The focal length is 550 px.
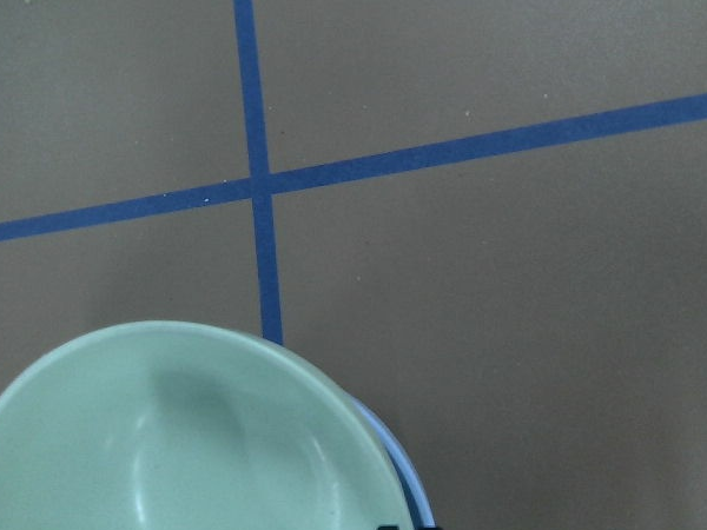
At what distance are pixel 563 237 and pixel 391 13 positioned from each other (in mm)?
128

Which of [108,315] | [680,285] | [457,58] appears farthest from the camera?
[108,315]

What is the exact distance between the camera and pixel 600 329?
0.704 ft

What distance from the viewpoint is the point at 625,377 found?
0.692 ft

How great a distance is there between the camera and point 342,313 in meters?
0.244

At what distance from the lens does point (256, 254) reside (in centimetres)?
25.7

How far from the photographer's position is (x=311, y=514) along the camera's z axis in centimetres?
19.5

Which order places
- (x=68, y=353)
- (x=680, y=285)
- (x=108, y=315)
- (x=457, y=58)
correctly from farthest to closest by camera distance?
(x=108, y=315)
(x=457, y=58)
(x=680, y=285)
(x=68, y=353)

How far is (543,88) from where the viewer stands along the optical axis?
22.9 cm

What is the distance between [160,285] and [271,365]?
0.107 metres

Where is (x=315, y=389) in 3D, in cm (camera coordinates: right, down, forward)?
(-1.3, 4.3, 18.8)

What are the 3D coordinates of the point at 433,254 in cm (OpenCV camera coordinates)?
(3.4, -0.4, 23.5)

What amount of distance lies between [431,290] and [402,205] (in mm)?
40

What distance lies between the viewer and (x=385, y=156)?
0.803 ft

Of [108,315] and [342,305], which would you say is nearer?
[342,305]

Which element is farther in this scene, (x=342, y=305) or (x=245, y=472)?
(x=342, y=305)

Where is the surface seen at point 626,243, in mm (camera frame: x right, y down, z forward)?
(108, -9, 215)

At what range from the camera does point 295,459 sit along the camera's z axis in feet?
0.641

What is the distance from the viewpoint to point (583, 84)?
0.736 feet

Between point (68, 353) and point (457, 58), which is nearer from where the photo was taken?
point (68, 353)

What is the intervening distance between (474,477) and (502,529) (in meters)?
0.022

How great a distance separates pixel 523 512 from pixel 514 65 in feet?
0.608

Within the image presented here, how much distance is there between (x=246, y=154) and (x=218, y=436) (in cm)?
13.2
